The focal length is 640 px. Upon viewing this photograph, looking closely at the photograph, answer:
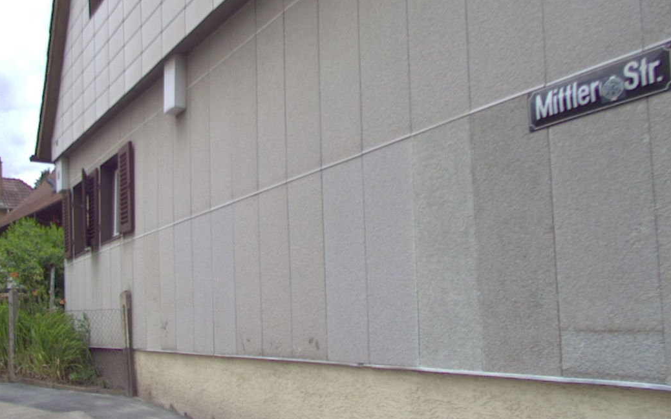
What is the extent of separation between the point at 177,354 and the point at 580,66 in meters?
4.43

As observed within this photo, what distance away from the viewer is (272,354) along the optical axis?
4657 millimetres

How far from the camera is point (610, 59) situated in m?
2.83

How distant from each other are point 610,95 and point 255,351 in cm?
303

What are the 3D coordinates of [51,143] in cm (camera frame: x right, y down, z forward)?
(-456, -104, 989)

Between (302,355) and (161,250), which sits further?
(161,250)

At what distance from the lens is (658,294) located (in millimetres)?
2602

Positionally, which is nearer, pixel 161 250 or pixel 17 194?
pixel 161 250

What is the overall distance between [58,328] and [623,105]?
828cm

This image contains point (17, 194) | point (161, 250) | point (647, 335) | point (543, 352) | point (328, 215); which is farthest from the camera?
point (17, 194)

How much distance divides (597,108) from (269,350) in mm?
2781

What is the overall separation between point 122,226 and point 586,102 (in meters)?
6.73

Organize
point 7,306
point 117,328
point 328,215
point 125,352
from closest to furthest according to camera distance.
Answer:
point 328,215
point 125,352
point 117,328
point 7,306

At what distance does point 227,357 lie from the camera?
17.1ft

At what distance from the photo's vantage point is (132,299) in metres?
7.12

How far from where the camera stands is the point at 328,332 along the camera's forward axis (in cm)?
416

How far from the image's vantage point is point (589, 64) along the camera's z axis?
2.89m

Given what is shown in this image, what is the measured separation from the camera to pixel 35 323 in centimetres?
827

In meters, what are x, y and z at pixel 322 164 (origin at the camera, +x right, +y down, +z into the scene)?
(-0.10, -0.28, 4.33)

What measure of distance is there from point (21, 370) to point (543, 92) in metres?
7.58

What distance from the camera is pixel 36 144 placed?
991cm

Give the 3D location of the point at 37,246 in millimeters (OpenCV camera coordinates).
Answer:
(-6260, 726, 12808)

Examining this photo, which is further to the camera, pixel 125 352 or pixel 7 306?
pixel 7 306
